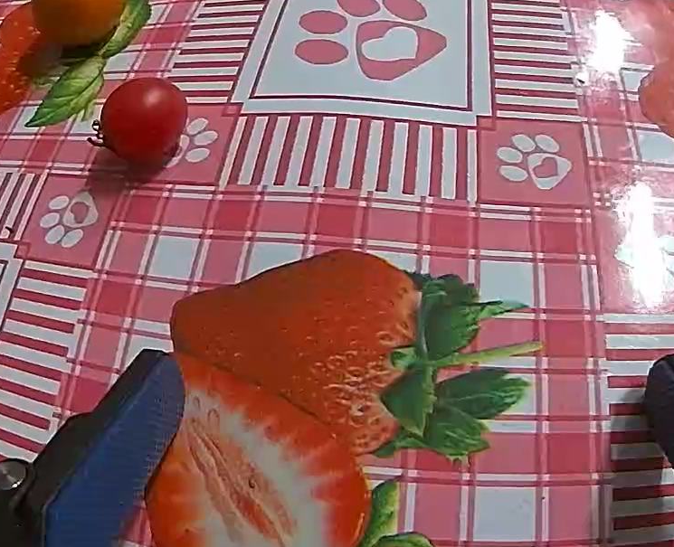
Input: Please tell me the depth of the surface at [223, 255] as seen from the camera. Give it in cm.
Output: 13.4 cm
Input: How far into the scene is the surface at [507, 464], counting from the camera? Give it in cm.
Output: 10.5 cm
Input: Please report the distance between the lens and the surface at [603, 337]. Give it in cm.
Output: 11.4 cm
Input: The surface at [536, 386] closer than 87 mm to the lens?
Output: No
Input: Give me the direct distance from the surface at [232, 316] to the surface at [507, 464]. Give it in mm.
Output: 68 mm
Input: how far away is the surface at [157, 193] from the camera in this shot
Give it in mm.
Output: 145 mm
